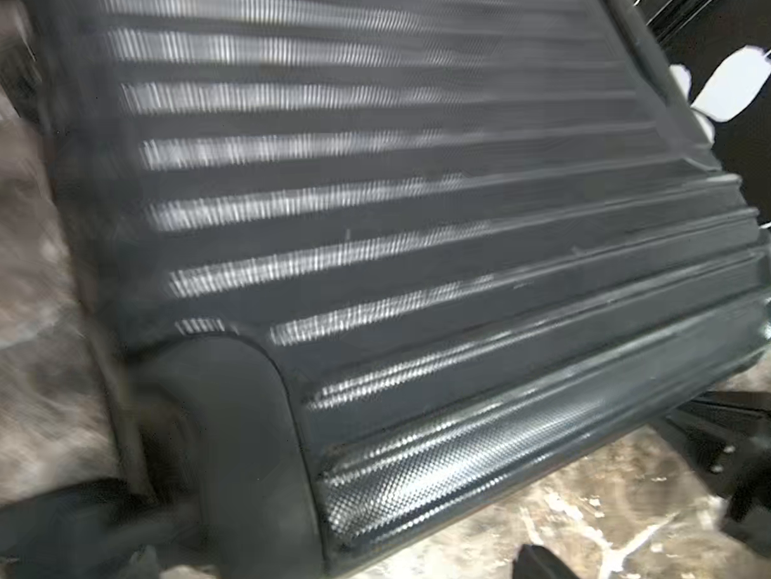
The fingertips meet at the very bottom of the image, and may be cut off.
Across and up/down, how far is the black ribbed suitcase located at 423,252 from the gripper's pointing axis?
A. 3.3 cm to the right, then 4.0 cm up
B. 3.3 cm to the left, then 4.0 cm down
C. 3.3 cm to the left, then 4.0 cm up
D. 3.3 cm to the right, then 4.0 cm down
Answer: A. 3.3 cm to the right, then 4.0 cm up
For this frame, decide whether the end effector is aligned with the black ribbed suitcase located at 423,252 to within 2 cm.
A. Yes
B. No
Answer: B. No
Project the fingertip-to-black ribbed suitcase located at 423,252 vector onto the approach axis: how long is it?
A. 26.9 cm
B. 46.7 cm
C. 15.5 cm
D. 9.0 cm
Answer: D. 9.0 cm
